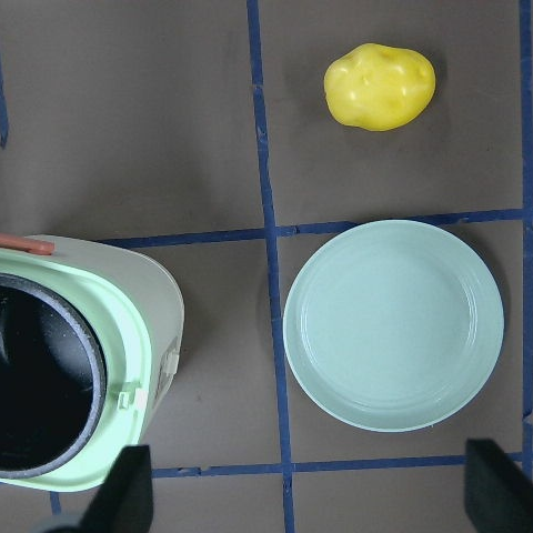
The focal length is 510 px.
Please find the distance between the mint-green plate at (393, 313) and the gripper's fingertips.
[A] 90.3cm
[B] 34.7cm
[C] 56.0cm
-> [B]
